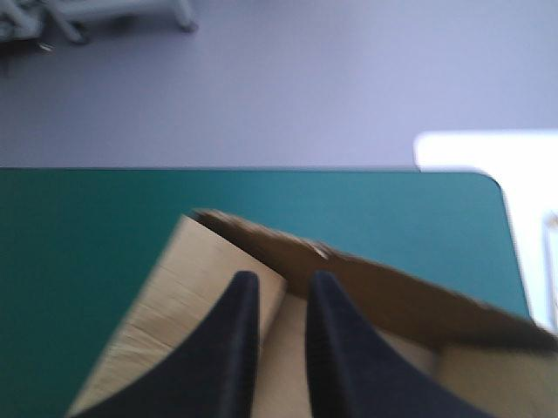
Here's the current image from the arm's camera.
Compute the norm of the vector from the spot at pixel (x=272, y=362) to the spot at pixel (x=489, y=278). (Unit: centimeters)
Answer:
21.4 cm
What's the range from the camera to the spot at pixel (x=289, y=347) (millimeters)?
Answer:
396 mm
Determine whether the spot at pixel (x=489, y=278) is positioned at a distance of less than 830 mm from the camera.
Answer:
Yep
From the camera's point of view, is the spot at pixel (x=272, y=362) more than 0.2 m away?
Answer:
Yep
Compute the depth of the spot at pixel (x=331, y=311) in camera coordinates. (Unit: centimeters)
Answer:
9.5 cm
